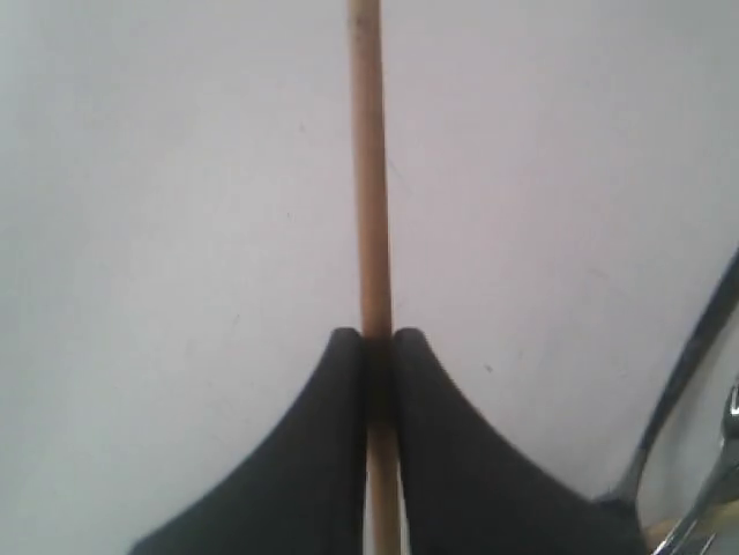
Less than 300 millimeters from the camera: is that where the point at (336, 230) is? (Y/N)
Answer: Y
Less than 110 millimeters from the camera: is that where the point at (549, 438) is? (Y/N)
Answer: N
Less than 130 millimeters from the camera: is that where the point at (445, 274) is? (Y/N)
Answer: N
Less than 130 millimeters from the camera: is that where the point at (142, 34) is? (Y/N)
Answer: N
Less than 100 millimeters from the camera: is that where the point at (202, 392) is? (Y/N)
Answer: N
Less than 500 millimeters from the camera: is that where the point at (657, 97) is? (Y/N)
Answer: Y
